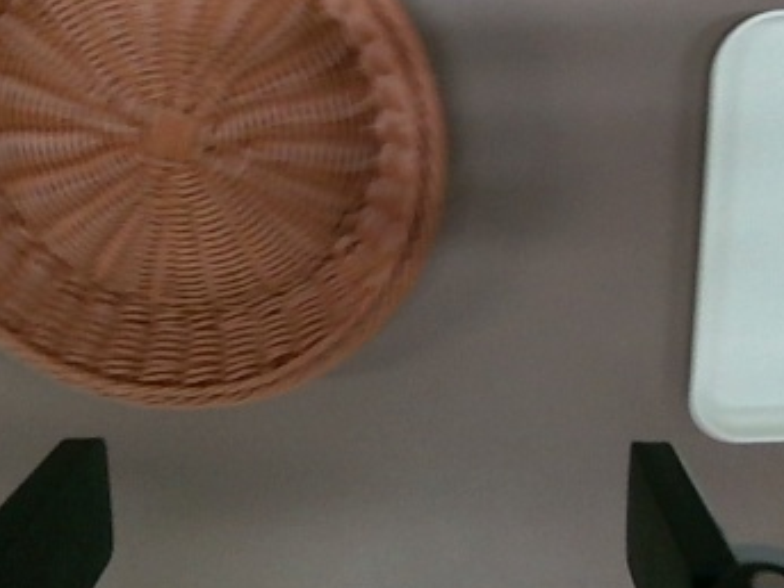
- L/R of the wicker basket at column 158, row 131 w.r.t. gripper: Left.
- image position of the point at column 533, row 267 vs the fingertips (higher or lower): Higher.
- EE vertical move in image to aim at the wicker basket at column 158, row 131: Up.
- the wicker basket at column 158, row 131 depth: 19.2in.
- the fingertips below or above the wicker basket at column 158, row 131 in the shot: Below.
